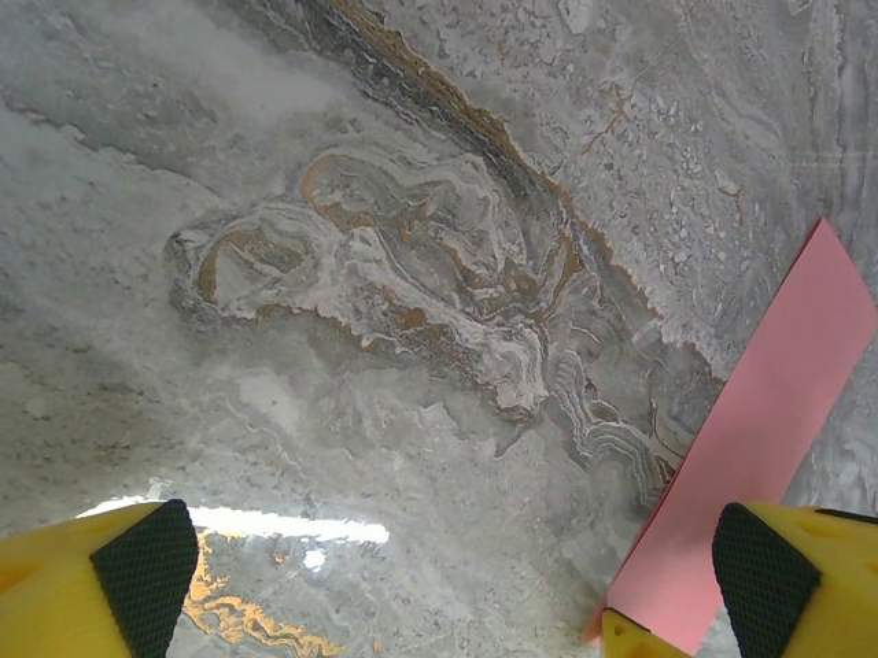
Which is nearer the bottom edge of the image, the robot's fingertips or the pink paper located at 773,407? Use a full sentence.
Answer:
The robot's fingertips are nearer the bottom of the image than the pink paper located at 773,407.
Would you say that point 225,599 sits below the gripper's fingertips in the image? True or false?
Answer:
True.
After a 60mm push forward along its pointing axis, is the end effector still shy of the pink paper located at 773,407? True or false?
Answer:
True
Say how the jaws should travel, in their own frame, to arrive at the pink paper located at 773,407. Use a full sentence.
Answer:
The hand-frame displacement from the fingertips to the pink paper located at 773,407 is 14.0cm right, 6.0cm down and 12.9cm forward.
